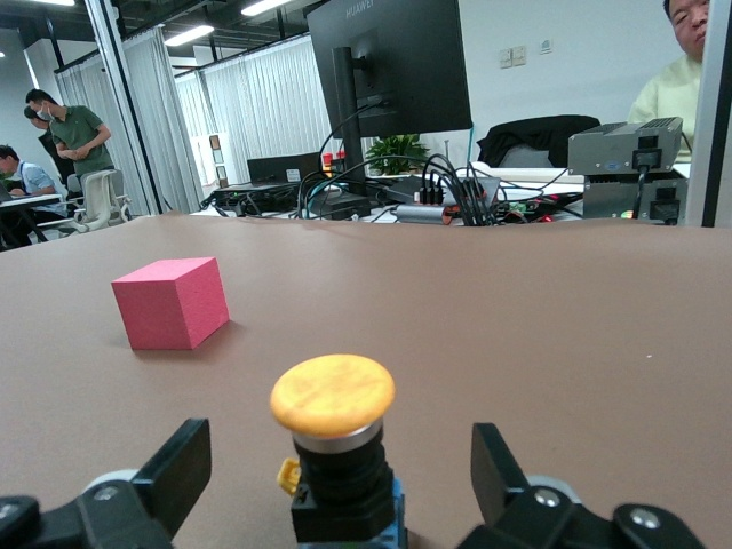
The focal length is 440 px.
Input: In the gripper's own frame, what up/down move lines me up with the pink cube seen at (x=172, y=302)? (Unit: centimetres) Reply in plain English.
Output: For the arm to point straight at the pink cube seen at (x=172, y=302), its up/down shift in the tool frame is 2.9 cm up.
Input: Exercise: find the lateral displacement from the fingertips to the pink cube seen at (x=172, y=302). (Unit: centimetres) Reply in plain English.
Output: The side offset from the fingertips to the pink cube seen at (x=172, y=302) works out to 14.0 cm to the left.
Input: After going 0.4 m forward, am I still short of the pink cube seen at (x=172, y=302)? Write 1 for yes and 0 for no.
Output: 0
